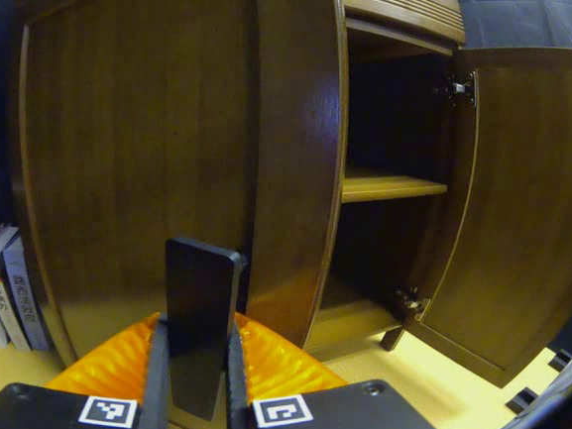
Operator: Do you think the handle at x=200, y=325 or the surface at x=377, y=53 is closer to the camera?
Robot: the handle at x=200, y=325
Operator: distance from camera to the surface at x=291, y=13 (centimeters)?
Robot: approximately 10.6 cm
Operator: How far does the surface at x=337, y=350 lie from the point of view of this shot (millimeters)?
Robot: approximately 589 mm
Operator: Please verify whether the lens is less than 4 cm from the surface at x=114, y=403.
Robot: no
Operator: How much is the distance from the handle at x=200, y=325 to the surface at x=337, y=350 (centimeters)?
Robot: approximately 56.4 cm
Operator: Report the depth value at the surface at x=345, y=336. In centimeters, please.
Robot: approximately 51.7 cm
